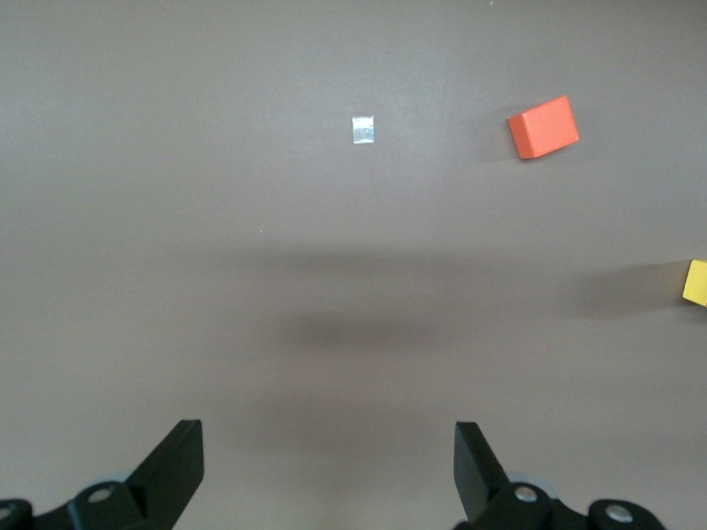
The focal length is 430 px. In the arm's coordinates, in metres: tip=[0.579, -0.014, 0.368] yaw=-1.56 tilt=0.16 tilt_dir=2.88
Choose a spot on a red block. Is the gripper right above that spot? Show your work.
Red block: pixel (544, 129)
Going straight down, the gripper lands at: (361, 246)
Offset right in the picture ≈ 0.199 m
Offset up in the picture ≈ 0.133 m
Picture right, in the arm's axes = (cos(yaw), sin(yaw)) = (cos(-1.56), sin(-1.56)) = (0.011, -1.000)
Picture up, in the arm's axes = (-sin(yaw), cos(yaw)) = (1.000, 0.011)
Move = offset right × picture right + offset up × picture up = 0.199 × (0.011, -1.000) + 0.133 × (1.000, 0.011) = (0.135, -0.198) m
New position = tip + move = (0.579, -0.014) + (0.135, -0.198) = (0.714, -0.212) m
Length of the move = √(0.135² + (-0.198)²) = 0.240 m
Lined up (within 0.02 m)? 0.240 ≥ 0.02, so no
